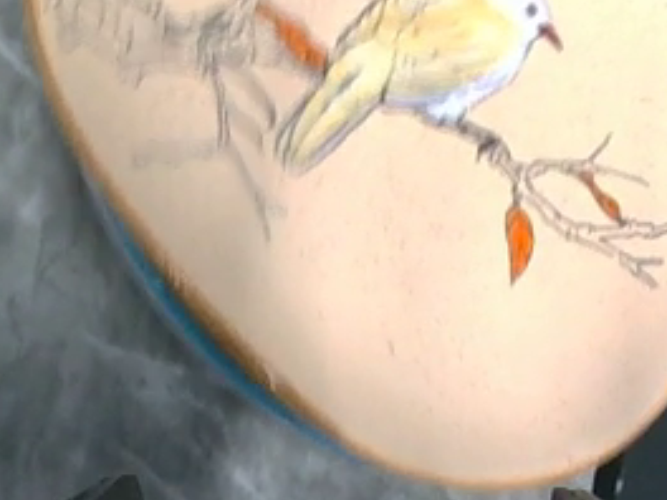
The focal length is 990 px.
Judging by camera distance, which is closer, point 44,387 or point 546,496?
point 44,387

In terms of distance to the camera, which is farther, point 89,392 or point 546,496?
point 546,496

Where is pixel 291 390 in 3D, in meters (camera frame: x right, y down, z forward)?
(-0.008, 0.029, 0.201)

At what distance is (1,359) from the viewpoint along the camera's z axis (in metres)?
0.21

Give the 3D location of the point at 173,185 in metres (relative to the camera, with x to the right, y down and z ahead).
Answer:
(-0.033, -0.013, 0.212)

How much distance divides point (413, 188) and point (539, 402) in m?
0.06

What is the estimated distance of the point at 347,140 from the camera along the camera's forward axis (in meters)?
0.25

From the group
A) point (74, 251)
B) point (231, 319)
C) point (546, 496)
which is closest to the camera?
point (231, 319)

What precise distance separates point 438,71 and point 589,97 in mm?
49

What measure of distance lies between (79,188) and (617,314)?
5.53 inches

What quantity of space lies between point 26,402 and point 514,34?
0.16m

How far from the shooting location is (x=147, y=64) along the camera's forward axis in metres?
0.22

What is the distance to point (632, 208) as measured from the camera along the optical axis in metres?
0.28

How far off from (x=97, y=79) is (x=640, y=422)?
0.15 m

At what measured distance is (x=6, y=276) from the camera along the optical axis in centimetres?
21.7

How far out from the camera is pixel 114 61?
0.21 metres

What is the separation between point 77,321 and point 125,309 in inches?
0.45

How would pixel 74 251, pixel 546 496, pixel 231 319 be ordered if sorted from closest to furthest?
1. pixel 231 319
2. pixel 74 251
3. pixel 546 496

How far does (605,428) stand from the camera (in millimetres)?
241

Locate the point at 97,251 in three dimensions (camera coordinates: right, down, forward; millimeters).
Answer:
(-53, 1, 229)

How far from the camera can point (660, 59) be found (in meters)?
0.29

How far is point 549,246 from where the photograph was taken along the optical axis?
26.5 centimetres

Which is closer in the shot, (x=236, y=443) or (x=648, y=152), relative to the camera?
(x=236, y=443)
